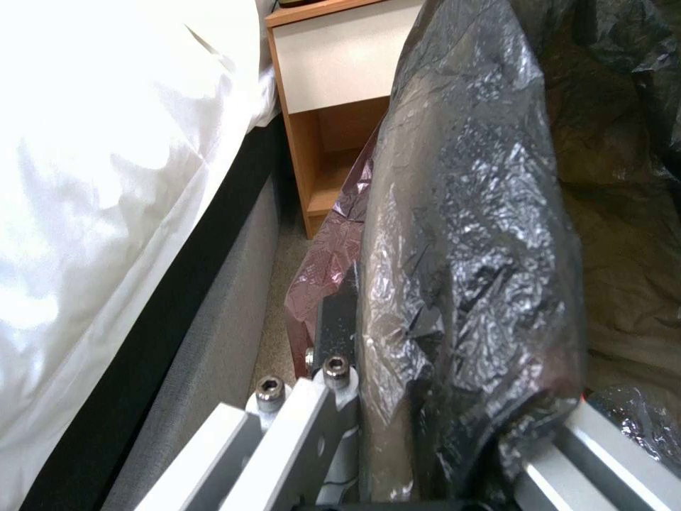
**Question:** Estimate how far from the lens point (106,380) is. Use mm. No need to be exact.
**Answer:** 363 mm

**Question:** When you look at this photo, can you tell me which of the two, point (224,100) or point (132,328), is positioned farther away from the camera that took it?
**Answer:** Point (224,100)

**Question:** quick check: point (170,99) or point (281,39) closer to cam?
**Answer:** Point (170,99)

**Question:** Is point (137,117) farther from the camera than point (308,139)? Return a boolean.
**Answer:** False

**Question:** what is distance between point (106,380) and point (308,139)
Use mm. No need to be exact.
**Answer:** 690 mm

